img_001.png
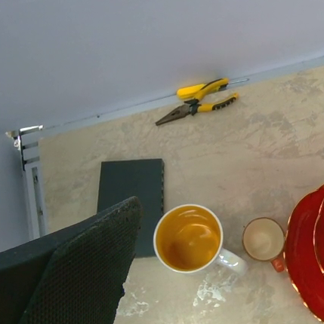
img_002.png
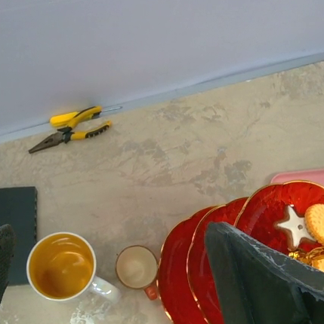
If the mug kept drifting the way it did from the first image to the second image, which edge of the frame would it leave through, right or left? left
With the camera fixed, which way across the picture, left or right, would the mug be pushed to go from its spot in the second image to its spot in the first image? right
